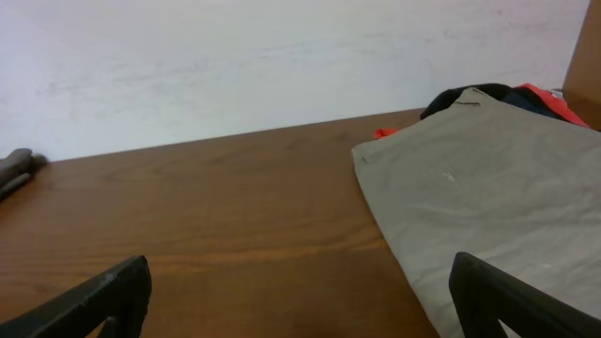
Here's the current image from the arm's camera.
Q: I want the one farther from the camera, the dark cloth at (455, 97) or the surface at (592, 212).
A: The dark cloth at (455, 97).
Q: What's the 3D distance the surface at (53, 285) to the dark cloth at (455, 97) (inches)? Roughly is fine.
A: 23 inches.
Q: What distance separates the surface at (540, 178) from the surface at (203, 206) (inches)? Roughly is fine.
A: 16 inches.
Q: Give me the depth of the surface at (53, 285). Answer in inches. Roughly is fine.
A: 13 inches.
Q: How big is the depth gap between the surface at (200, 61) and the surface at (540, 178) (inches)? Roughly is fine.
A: 8 inches.
